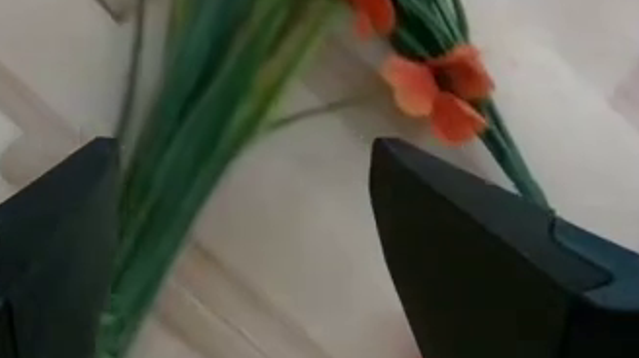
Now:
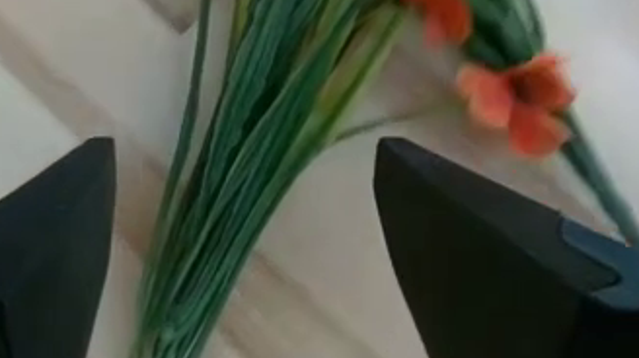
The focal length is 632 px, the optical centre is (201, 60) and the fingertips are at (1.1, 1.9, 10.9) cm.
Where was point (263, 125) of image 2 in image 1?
[198, 114]
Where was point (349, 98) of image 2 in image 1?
[281, 87]
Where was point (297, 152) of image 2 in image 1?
[230, 141]
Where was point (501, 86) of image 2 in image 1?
[425, 76]
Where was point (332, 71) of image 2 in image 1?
[265, 61]
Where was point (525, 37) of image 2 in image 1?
[447, 29]
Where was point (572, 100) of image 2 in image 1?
[492, 90]
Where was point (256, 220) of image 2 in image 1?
[190, 207]
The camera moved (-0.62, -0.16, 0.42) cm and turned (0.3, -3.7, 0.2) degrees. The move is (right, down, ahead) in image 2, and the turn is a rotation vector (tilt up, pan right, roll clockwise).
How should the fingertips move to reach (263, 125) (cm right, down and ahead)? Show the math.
Same point in image 1: (198, 114)
Lens distortion: small
Without the rotation = (198, 114) rotated by (-0.3, 3.7, -0.2) degrees = (239, 117)
Disparity in x = 239 - 263 = -24 px
Pixels from centre = 239 - 201 = 38 px
Depth = (focal length * move right - pixels from centre * move ahead) / disparity = (632 * (-0.62) - 38 * 0.42) / (-24) = (-391.84 - 15.96) / (-24) = -407.8 / (-24) = 17.0 cm
Right of the camera = (x - centre x) * depth / focal length = (263 - 201) * 17.0 / 632 = 1.7 cm
Down from the camera = (y - centre y) * depth / focal length = (125 - 60) * 17.0 / 632 = 1.7 cm
From the fingertips = (right, down, depth) - fingertips = (1.7, 1.7, 17.0) - (1.1, 1.9, 10.9) = (0.6, -0.2, 6.1) cm
Between the fingers? no
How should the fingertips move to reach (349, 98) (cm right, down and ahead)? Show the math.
Same point in image 1: (281, 87)
Lens distortion: small
Without the rotation = (281, 87) rotated by (-0.3, 3.7, -0.2) degrees = (323, 90)
Disparity in x = 323 - 349 = -26 px
Pixels from centre = 323 - 201 = 122 px
Depth = (focal length * move right - pixels from centre * move ahead) / disparity = (632 * (-0.62) - 122 * 0.42) / (-26) = (-391.84 - 51.24) / (-26) = -443.08 / (-26) = 17.0 cm
Right of the camera = (x - centre x) * depth / focal length = (349 - 201) * 17.0 / 632 = 4.0 cm
Down from the camera = (y - centre y) * depth / focal length = (98 - 60) * 17.0 / 632 = 1.0 cm
From the fingertips = (right, down, depth) - fingertips = (4.0, 1.0, 17.0) - (1.1, 1.9, 10.9) = (2.9, -0.9, 6.1) cm
Between the fingers? no
